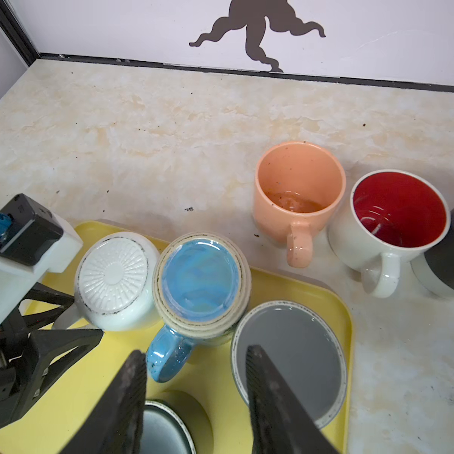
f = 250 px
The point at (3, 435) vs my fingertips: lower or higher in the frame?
Lower.

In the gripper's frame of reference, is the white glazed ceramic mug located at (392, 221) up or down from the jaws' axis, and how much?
Down by 2.2 inches.

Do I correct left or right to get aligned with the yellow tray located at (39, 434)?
Left.

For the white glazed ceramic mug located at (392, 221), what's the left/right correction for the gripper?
Right by 9.5 inches.

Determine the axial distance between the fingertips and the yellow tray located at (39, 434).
3.4 inches.

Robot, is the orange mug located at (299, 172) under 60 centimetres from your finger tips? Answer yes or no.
Yes.

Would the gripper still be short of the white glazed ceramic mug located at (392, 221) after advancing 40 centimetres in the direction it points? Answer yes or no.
No.

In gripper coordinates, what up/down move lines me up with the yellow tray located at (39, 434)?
Down by 9.3 inches.

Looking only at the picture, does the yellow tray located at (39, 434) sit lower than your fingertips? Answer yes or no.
Yes.

